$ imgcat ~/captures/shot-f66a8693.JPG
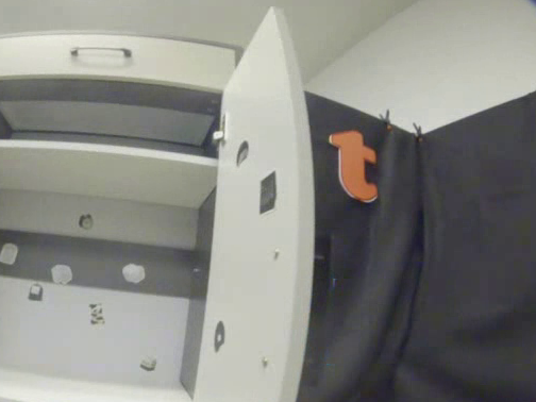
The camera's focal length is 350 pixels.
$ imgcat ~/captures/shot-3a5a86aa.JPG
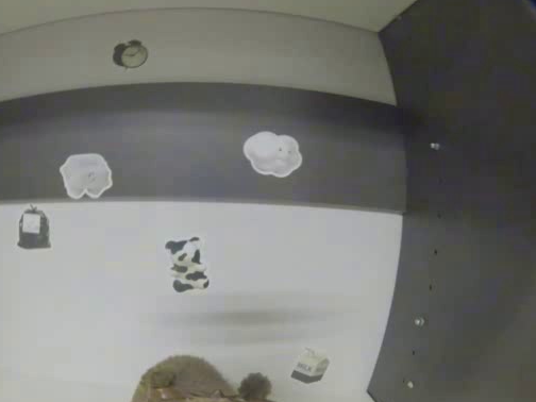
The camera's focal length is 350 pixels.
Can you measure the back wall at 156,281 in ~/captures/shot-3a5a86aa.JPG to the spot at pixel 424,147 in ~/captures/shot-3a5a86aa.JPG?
around 27.9 centimeters
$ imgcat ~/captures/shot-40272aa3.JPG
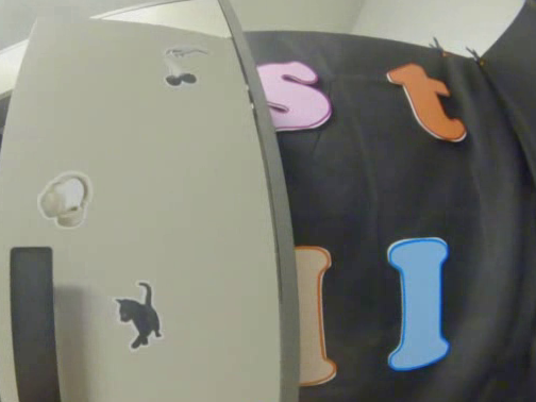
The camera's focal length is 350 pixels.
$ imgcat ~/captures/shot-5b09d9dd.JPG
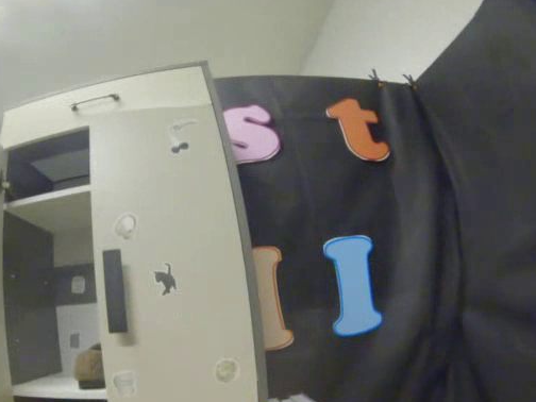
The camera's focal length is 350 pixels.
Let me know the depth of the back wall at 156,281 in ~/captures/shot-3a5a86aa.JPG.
around 28.1 centimeters
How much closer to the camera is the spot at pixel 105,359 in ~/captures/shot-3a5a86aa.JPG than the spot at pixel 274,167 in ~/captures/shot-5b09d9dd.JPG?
79.7 centimeters
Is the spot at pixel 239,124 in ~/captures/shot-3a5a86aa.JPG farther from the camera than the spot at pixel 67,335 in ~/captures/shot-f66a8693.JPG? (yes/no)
no
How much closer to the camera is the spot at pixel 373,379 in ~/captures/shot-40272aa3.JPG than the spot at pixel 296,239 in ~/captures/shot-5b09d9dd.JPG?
35.3 centimeters
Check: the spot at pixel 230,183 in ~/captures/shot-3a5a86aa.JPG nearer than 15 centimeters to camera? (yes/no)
no
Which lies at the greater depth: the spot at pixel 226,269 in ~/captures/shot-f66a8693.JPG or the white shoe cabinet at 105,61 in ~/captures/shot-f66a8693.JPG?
the white shoe cabinet at 105,61 in ~/captures/shot-f66a8693.JPG
